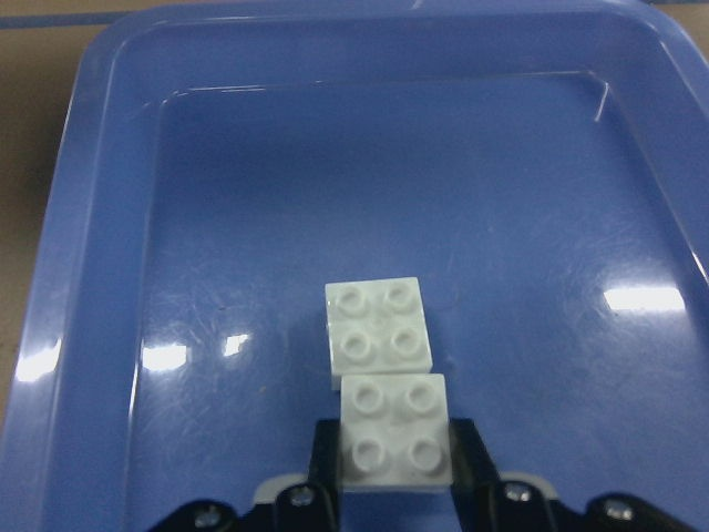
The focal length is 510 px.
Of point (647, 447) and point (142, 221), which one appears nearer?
point (647, 447)

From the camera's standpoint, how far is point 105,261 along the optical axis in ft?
0.579

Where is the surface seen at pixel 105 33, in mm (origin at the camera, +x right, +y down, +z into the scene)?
(-108, -97, 215)

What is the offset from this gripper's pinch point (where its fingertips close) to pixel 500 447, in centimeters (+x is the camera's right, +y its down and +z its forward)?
(3.5, 0.1, 0.9)

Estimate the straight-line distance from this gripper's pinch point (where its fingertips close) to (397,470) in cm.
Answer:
1.8

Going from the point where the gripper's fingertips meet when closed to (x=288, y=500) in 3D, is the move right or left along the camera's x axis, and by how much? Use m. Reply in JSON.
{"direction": "left", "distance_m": 0.026}

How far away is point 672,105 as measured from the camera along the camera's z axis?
0.223 metres

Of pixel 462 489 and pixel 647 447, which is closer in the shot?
pixel 462 489

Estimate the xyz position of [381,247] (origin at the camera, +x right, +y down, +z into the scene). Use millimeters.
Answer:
(8, -6, 204)

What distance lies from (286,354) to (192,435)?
0.040 m

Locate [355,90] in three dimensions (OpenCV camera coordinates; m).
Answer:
(-0.003, -0.083, 0.247)

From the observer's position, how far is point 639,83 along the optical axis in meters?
0.240

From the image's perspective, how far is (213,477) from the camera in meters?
0.160

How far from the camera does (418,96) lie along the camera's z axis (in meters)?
0.246

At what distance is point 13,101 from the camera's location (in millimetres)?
237

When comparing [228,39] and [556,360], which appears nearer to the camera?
[556,360]

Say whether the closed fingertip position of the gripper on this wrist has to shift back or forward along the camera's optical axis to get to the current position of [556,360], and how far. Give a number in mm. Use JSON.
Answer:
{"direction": "forward", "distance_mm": 24}

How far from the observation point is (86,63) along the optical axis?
0.677 ft

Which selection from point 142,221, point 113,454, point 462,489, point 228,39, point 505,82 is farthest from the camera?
point 505,82

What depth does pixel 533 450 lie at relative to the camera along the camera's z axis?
0.168 m

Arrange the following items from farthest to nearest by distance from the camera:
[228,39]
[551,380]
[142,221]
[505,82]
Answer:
[505,82], [228,39], [142,221], [551,380]

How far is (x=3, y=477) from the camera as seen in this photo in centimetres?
13.2

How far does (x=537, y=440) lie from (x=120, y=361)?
0.466 ft

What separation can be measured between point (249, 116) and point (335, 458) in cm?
16.4

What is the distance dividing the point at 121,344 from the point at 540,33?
0.226 meters

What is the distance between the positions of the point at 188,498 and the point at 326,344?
0.065m

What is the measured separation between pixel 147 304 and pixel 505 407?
0.133m
